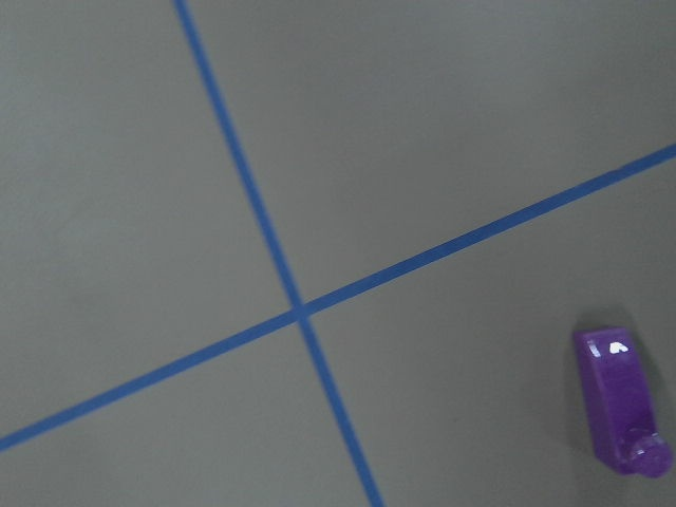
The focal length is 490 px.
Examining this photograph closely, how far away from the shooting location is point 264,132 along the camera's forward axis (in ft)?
1.312

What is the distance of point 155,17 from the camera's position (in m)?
0.413

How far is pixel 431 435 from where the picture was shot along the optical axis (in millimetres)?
375

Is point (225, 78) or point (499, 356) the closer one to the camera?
point (499, 356)

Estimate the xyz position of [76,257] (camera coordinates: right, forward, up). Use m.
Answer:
(-0.215, 0.402, -0.001)

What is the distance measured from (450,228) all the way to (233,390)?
0.212m

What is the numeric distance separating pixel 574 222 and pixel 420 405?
0.184m

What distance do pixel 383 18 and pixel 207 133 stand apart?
0.172 m

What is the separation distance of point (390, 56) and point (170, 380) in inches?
12.37

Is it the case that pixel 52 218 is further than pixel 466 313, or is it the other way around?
pixel 52 218

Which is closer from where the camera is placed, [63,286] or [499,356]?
[499,356]

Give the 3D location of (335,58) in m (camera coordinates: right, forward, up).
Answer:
(-0.003, 0.401, 0.161)

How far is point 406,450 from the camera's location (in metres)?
0.375

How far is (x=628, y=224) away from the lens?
0.377 meters

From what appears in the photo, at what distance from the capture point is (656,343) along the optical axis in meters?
0.371

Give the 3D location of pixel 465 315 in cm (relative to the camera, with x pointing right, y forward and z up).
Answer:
(9.8, 38.0, -4.5)

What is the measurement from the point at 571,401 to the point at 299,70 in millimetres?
337

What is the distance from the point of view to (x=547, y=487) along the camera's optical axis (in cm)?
36.8

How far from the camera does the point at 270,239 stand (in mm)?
393

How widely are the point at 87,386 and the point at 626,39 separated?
511 mm

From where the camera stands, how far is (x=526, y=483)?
1.209 ft
